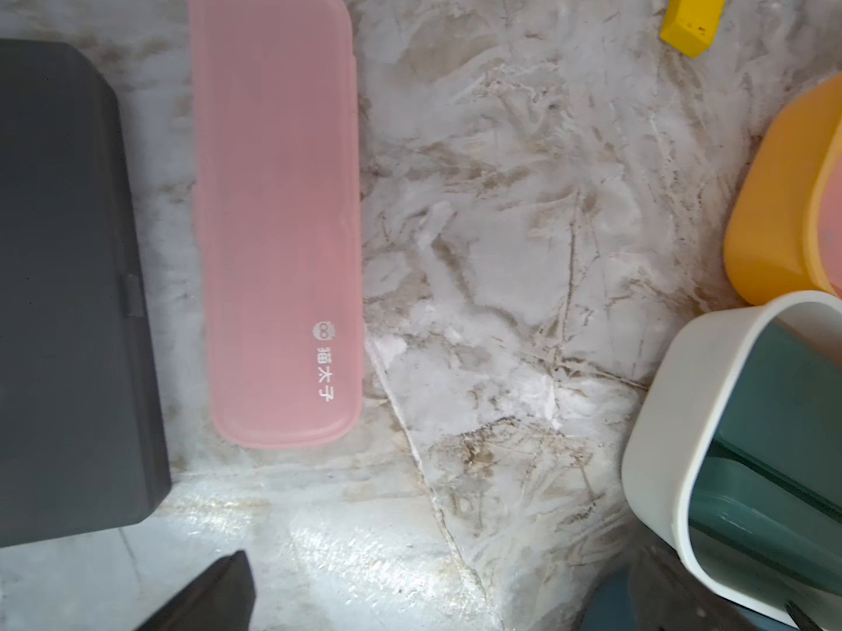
What move in the gripper's own frame would carry the fingertips to the loose pink case at pixel (x=276, y=216)?
=> Left by 3.2 inches; up by 2.2 inches; forward by 5.4 inches
Work out how far left or right the loose black case at pixel (x=22, y=277) is from the claw.
=> Left by 6.8 inches
How far forward until the jaws are level with the loose black case at pixel (x=22, y=277)?
=> About 3.8 inches
